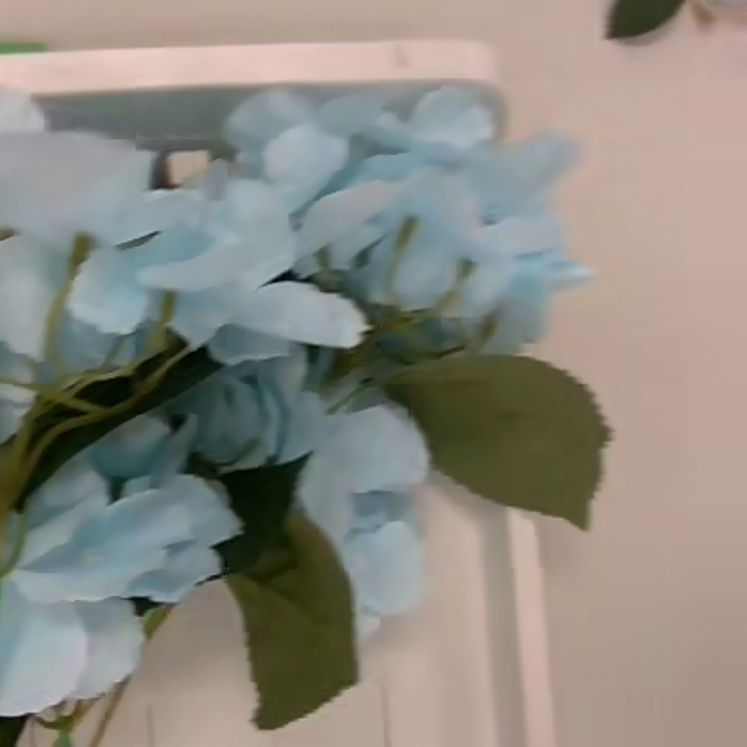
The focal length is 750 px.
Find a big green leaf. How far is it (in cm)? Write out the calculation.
Pixel: (507, 430)
Opposite edges: (391, 394), (600, 455)
Span in the image = sqrt((600 - 391)^2 + (455 - 394)^2) = 218 px
True span: about 8.1 cm
Distance = focal length * true span / span in the image = 750 * 8.1 / 218 = 27.9 cm
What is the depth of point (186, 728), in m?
0.34
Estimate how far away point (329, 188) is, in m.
0.24
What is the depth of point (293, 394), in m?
0.24
